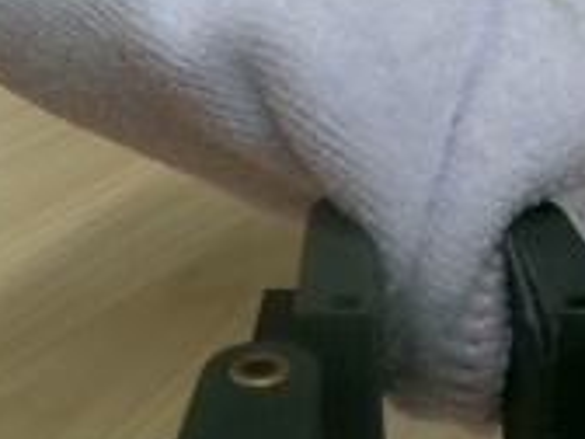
> From where this photo was taken, how far away is point x=430, y=144? Report lengths in inches.
3.7 inches
> How far off is point x=5, y=419 from point x=95, y=238? Report lengths in inches.
3.2 inches
> the depth at point x=551, y=364? Report lengths in inches.
3.0 inches
> Which has the larger distance to the camera, point x=95, y=238 or point x=541, y=283?
Point x=95, y=238
